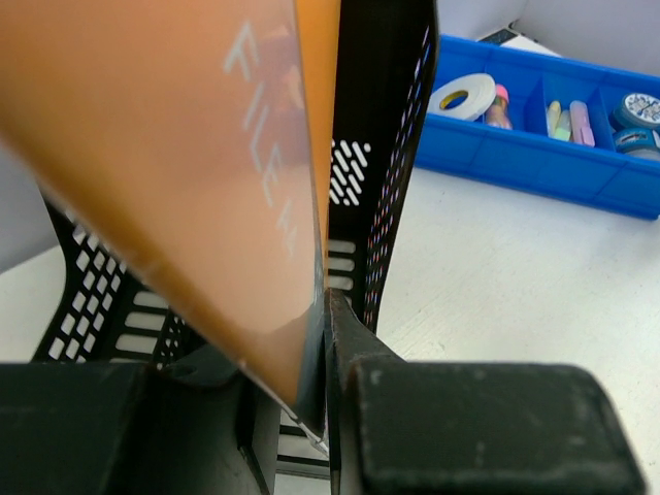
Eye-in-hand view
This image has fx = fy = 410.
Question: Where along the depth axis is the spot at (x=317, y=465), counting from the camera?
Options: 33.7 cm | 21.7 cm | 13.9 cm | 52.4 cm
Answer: 33.7 cm

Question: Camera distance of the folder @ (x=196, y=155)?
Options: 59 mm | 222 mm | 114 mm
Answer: 59 mm

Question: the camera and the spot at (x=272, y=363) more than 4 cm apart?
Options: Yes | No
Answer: Yes

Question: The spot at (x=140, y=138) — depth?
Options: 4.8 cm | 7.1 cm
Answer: 4.8 cm

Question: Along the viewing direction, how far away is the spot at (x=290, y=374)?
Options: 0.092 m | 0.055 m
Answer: 0.092 m

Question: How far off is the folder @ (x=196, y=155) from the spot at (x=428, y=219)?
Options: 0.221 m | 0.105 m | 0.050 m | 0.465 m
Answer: 0.465 m

